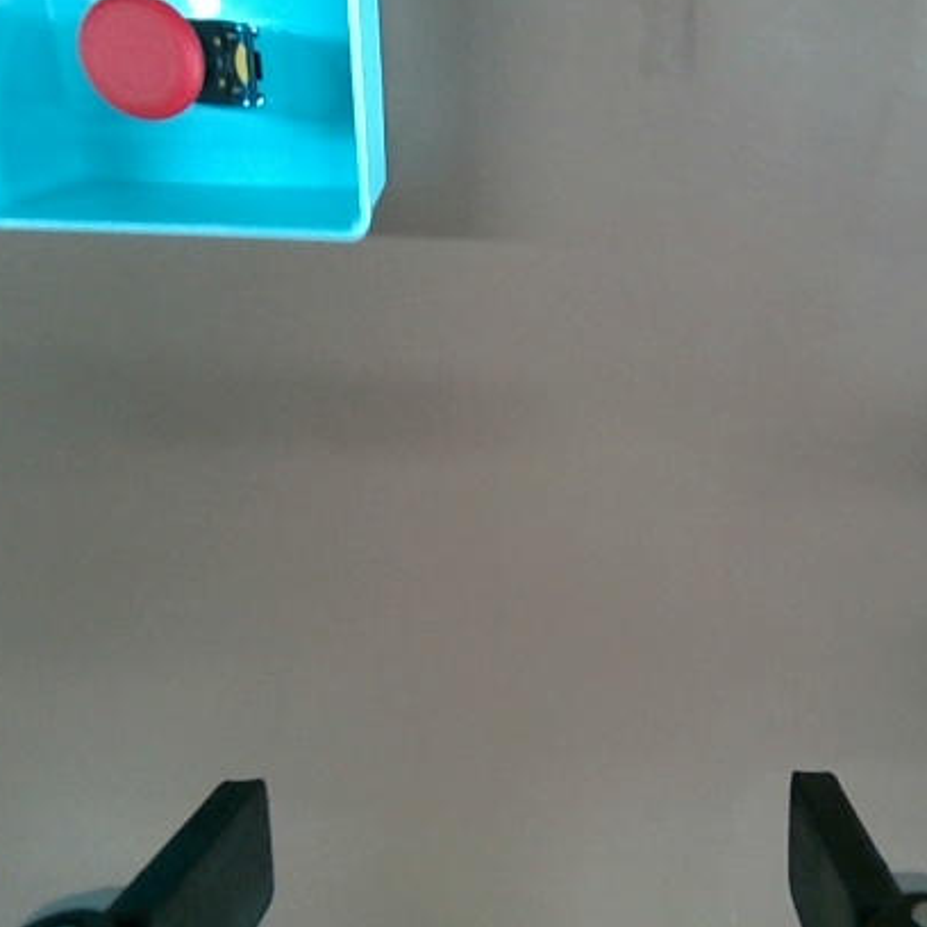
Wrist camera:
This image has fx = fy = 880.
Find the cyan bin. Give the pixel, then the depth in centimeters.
(369, 92), 31.5 centimetres
